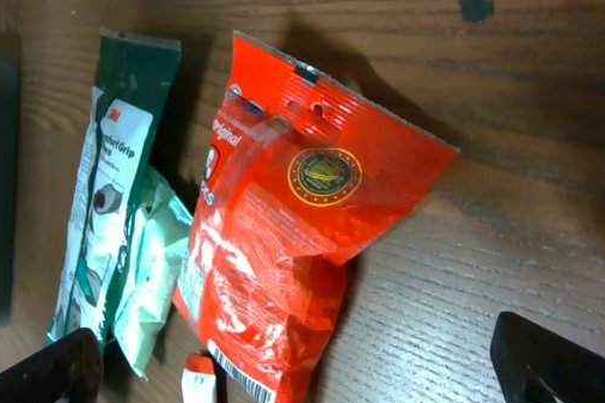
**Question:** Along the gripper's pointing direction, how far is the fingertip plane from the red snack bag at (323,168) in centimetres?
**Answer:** 7.3

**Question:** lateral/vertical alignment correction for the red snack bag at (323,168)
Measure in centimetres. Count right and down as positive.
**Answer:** [+1.4, -2.5]

